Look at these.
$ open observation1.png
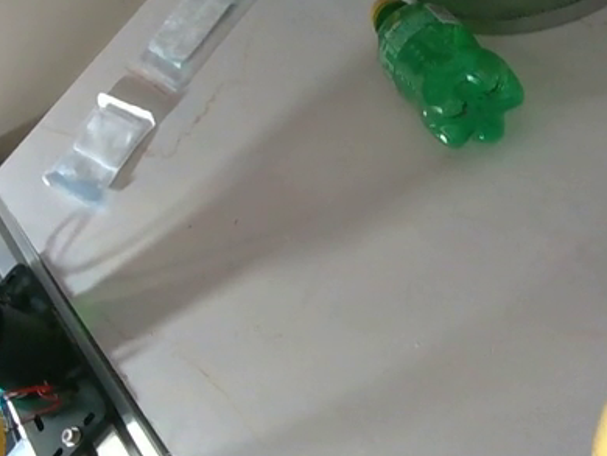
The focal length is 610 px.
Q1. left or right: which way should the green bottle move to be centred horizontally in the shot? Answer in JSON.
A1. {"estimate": "left"}

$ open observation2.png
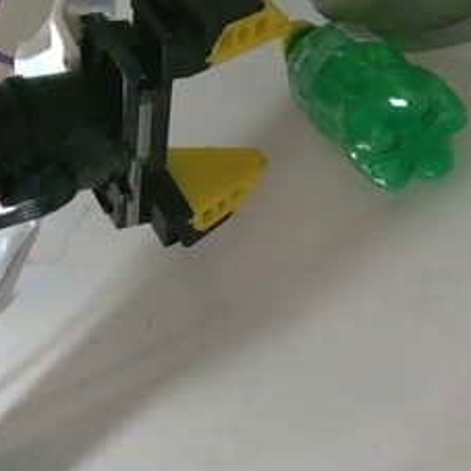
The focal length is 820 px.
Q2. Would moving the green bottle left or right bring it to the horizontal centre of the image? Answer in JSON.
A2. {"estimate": "left"}

